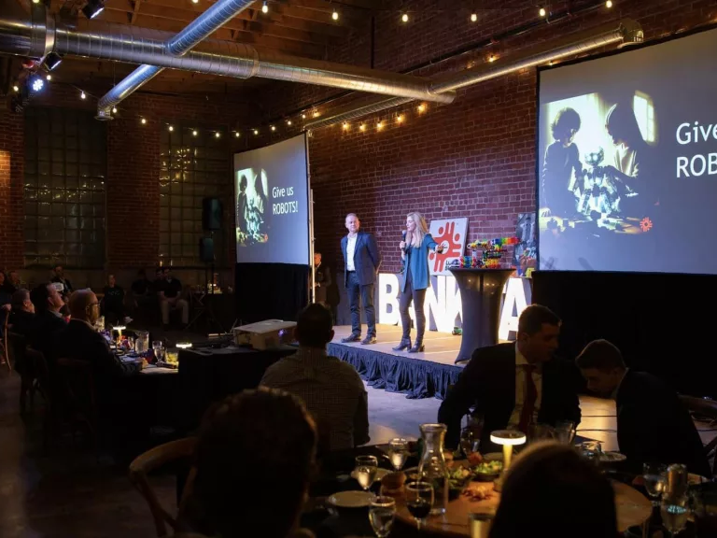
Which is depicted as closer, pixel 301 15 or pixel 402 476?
pixel 402 476

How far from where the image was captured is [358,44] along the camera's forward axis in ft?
37.4

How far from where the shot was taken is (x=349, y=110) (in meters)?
10.3

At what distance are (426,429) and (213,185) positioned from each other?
43.0 feet

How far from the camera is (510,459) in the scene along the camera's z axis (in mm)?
2273

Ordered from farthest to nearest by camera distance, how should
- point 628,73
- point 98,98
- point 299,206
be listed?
point 98,98 → point 299,206 → point 628,73

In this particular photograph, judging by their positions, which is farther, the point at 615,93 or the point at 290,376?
the point at 615,93

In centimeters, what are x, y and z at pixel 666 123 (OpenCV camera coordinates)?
(271, -128, 615)

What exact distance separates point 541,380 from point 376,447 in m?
0.92

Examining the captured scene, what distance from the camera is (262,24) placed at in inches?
441

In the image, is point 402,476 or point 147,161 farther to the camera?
point 147,161

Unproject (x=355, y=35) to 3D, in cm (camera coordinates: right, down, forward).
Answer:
(-5, -384, 1145)

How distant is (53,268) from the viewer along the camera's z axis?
42.5ft

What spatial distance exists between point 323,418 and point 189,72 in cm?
1126

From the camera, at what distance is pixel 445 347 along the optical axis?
8.11 m

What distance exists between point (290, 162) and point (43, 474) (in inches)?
259

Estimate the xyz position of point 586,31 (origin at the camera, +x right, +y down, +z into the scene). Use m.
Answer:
(2.23, -2.32, 6.80)

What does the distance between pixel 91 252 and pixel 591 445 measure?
1271 centimetres

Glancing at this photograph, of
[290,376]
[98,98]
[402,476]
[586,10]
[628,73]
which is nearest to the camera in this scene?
[402,476]

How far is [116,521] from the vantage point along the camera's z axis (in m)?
3.82

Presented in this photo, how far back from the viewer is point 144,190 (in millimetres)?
13814

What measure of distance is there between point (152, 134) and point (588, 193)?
32.3ft

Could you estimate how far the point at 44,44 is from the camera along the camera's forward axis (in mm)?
6811
